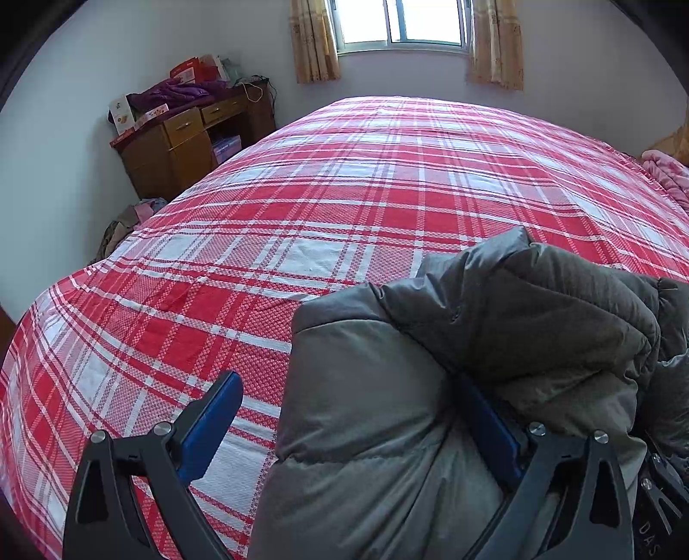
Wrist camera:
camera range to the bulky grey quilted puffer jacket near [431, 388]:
9.8 cm
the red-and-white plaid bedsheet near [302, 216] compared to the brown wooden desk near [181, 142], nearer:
the red-and-white plaid bedsheet
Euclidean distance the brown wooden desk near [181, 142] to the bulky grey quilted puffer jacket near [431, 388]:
161.8 cm
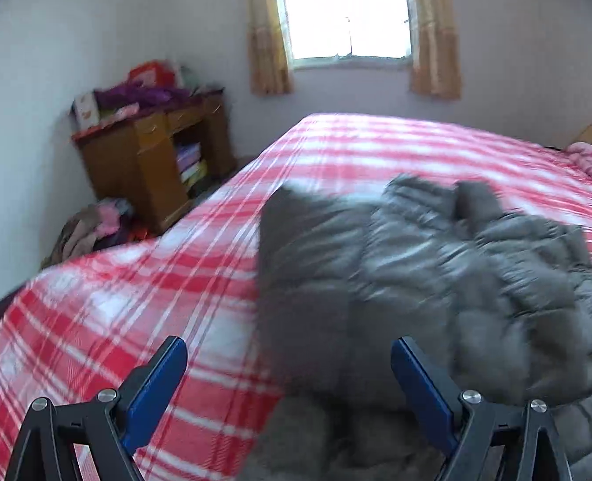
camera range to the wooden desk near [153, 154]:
136.4 cm
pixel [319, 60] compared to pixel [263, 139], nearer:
pixel [319, 60]
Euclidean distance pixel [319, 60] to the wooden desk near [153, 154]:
146.8 cm
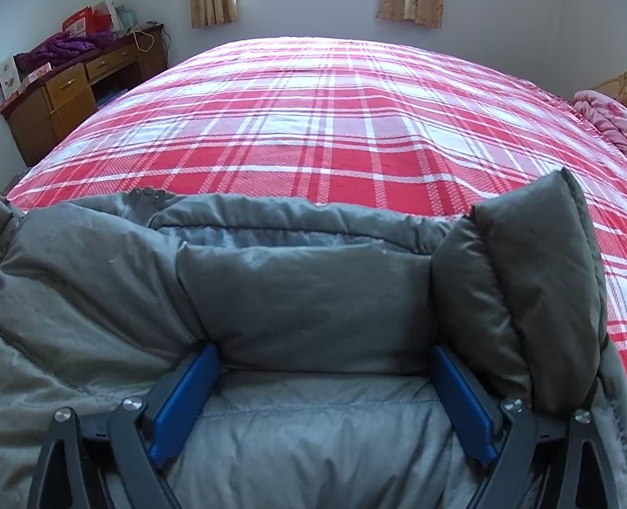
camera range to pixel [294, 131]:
25.2 cm
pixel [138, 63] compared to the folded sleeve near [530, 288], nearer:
the folded sleeve near [530, 288]
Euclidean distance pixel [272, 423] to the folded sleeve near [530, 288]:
10.0 cm
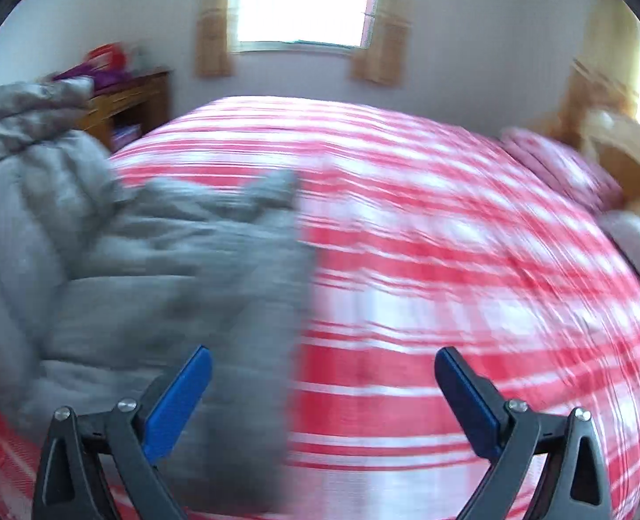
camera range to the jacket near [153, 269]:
21.0 cm
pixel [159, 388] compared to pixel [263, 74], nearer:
pixel [159, 388]
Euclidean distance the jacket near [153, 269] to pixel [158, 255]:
1.6 cm
